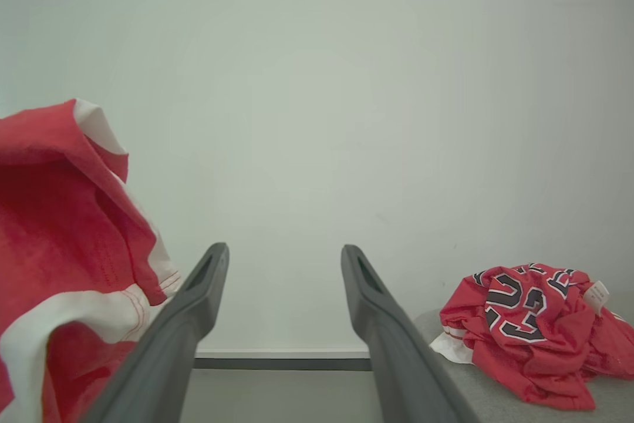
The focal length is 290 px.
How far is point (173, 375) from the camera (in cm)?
6.7
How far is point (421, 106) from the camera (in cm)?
59.9
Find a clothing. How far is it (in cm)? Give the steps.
Location: (543, 344)
Edge pixels: (495, 379), (584, 302)
Size in the image = √((584 − 495)² + (379 − 302)²) = 118 px
Actual size ≈ 11.9 cm
Depth = focal length × actual size / size in the image = 290 × 11.9 / 118 = 29.2 cm
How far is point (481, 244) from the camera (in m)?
0.66
